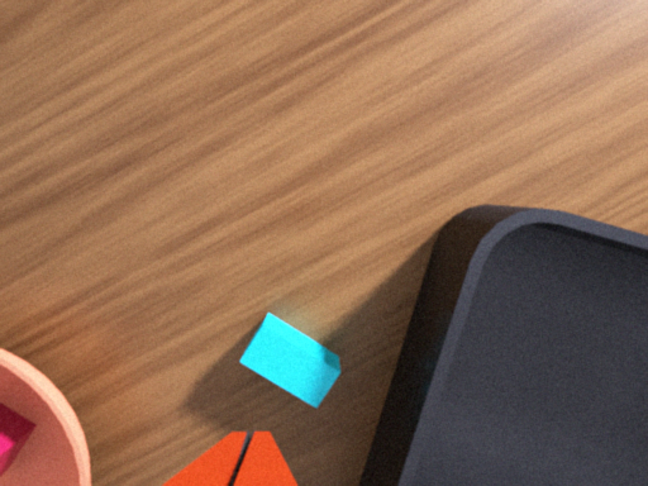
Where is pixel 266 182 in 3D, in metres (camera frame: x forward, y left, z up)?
(0.234, 0.031, 0.032)

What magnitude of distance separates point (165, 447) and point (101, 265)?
0.111 m

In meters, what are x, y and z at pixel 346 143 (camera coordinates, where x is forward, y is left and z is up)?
(0.232, -0.012, 0.053)

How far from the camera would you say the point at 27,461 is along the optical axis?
248 mm

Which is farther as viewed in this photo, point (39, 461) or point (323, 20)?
point (39, 461)

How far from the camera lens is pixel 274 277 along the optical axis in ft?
0.789

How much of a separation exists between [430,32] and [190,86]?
129mm

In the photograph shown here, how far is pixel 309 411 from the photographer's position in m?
0.250

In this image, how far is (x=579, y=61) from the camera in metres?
0.228

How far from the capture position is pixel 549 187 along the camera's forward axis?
0.236m

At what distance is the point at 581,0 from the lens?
0.225 metres

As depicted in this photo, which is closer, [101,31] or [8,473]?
[101,31]

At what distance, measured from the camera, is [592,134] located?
233 mm

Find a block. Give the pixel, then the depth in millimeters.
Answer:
[291,361], 223 millimeters

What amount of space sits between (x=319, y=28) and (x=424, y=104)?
67 millimetres

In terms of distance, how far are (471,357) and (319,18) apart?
0.653 feet

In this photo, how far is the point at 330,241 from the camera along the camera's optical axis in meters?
0.238
